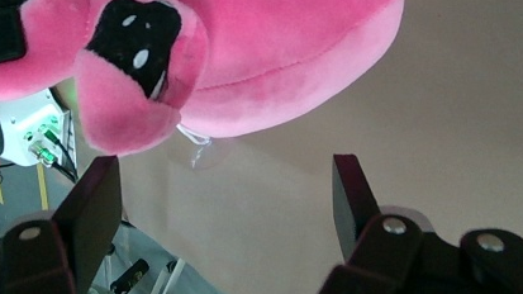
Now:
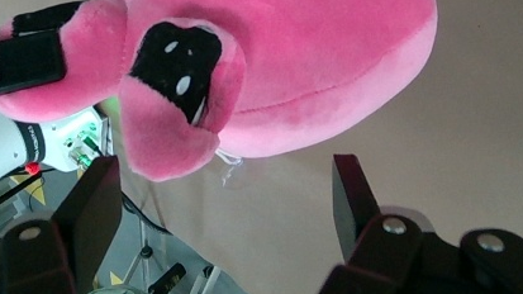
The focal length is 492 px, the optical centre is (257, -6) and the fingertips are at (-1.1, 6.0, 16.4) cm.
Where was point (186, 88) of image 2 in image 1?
[144, 61]
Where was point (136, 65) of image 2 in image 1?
[93, 39]
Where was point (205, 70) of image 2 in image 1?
[164, 44]
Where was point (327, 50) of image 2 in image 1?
[291, 25]
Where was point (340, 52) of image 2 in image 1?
[304, 27]
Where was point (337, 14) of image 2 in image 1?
out of view
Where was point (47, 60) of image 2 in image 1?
[7, 37]
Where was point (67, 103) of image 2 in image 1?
[27, 81]
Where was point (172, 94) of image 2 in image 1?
[129, 67]
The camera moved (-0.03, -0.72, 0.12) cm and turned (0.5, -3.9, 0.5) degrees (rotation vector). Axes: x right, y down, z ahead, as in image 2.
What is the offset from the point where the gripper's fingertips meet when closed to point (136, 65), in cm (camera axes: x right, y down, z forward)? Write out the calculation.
Match in image 1: (93, 39)
Lens distortion: small
Corrected for the turn = (93, 39) rotated by (-0.5, 3.9, -0.5) degrees = (130, 44)
Disparity in y = 44 − 65 = -21 px
Pixels from centre = 44 − (-6) = 50 px
Depth = (focal length × move down − pixels from centre × move ahead) ÷ disparity = (492 × (-0.72) − 50 × 0.12) ÷ (-21) = (-354.24 − 6) ÷ (-21) = -360.24 ÷ (-21) = 17.2 cm
Right of the camera = (x − centre x) × depth ÷ focal length = (136 − 257) × 17.2 ÷ 492 = -4.2 cm
Down from the camera = (y − centre y) × depth ÷ focal length = (65 − (-6)) × 17.2 ÷ 492 = 2.5 cm
Offset = (right, down, depth) − fingertips = (-4.2, 2.5, 17.2) − (-1.1, 6.0, 16.4) = (-3.1, -3.5, 0.8) cm
Between the fingers? no
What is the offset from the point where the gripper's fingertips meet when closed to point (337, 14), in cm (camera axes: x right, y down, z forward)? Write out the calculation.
Match in image 1: out of view, so can't triangulate
Estimated depth ≈ 21.0 cm
Right of the camera = (x − centre x) × depth ÷ focal length = (337 − 257) × 21.0 ÷ 492 = 3.4 cm
Down from the camera = (y − centre y) × depth ÷ focal length = (14 − (-6)) × 21.0 ÷ 492 = 0.9 cm
Offset = (right, down, depth) − fingertips = (3.4, 0.9, 21.0) − (-1.1, 6.0, 16.4) = (4.5, -5.1, 4.6) cm
Between the fingers? no
